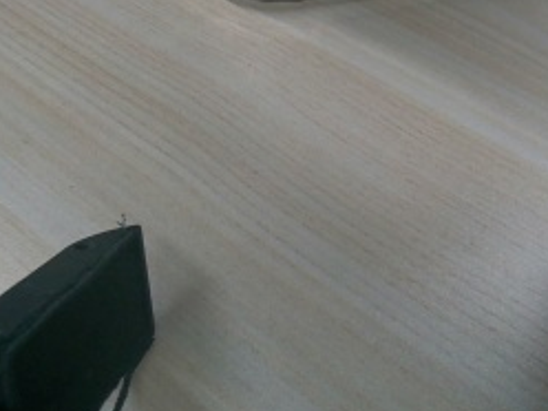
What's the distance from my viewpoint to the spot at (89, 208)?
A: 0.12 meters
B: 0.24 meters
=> A
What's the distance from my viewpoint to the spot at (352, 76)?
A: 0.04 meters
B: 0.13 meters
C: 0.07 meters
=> B
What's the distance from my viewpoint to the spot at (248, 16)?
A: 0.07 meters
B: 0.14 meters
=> B
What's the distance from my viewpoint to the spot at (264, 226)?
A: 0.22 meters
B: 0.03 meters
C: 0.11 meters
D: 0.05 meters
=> C
